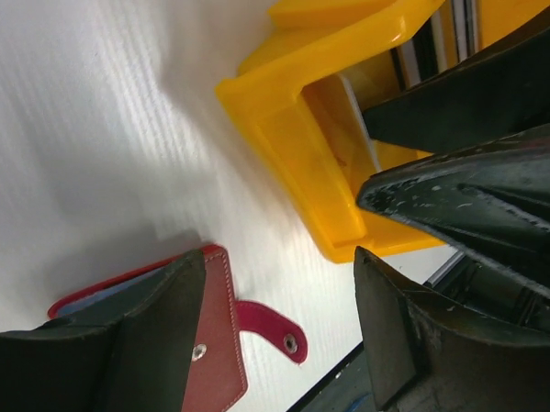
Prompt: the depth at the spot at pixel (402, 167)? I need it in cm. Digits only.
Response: 12.5

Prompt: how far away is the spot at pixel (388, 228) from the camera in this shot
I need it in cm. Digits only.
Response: 18.0

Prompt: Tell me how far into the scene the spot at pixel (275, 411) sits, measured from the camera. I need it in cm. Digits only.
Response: 26.5

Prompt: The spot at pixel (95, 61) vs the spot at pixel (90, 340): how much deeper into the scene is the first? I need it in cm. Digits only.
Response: 6.2

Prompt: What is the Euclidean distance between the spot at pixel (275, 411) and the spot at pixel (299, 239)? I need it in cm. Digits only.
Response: 14.1

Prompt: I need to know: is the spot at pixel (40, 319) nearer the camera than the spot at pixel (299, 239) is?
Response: yes

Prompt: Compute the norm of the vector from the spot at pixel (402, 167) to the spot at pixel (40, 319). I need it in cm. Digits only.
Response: 14.7

